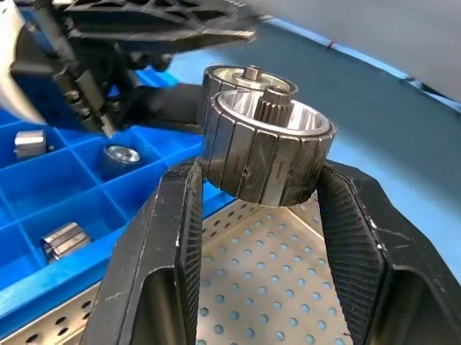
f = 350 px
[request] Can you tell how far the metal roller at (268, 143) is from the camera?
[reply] 8.1 cm
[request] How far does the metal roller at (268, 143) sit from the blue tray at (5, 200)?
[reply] 22.3 cm
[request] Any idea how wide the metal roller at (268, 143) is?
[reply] 3.2 cm
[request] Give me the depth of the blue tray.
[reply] 23.3 cm
